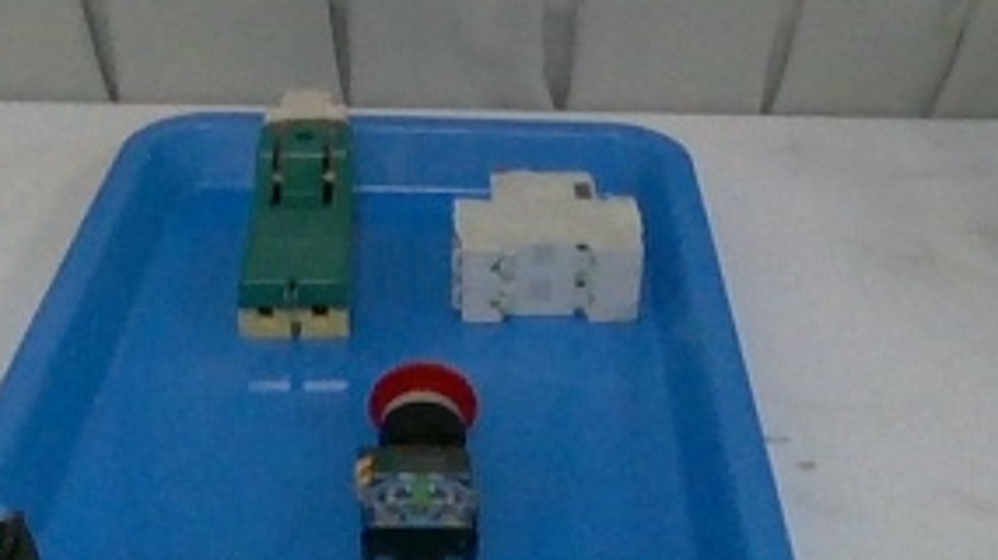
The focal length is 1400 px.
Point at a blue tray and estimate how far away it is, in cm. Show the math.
Position in the image: (173, 449)
Edge pixels: (10, 371), (752, 393)
Size in the image = sqrt((752 - 10)**2 + (393 - 371)**2) = 742 px
Physical size ~ 26.8 cm
Distance = focal length * physical size / size in the image = 1400 * 26.8 / 742 = 50.6 cm
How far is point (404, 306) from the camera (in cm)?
60.3
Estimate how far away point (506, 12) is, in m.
0.708
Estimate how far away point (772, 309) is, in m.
0.604
